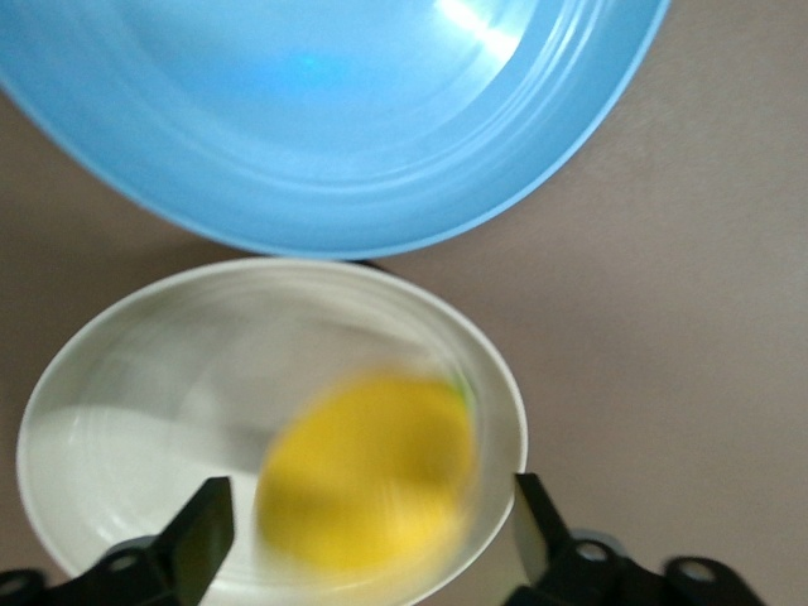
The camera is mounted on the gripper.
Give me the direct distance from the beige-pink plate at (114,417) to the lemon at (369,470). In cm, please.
10.2 cm
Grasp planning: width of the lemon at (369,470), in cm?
8.9 cm
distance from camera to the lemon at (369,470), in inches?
7.6 in
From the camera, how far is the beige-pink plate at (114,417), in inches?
7.5 in
